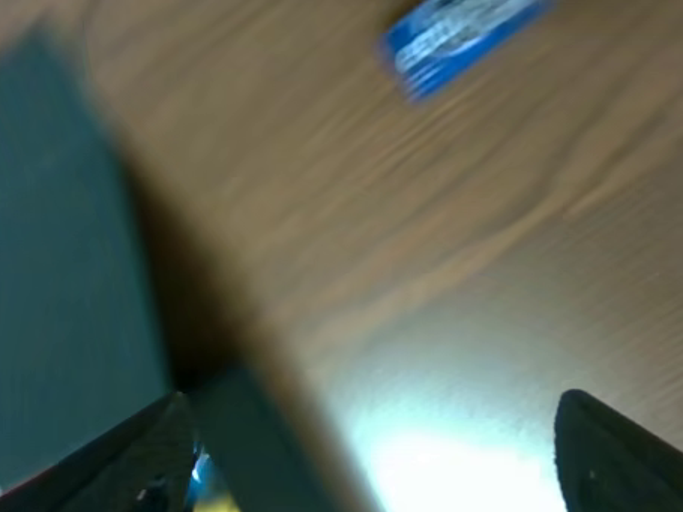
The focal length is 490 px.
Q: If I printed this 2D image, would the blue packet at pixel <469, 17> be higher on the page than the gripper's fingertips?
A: yes
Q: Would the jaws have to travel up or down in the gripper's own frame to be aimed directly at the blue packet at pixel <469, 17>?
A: up
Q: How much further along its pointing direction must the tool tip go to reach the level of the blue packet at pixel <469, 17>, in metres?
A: 0.195
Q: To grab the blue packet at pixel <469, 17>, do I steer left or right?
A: right
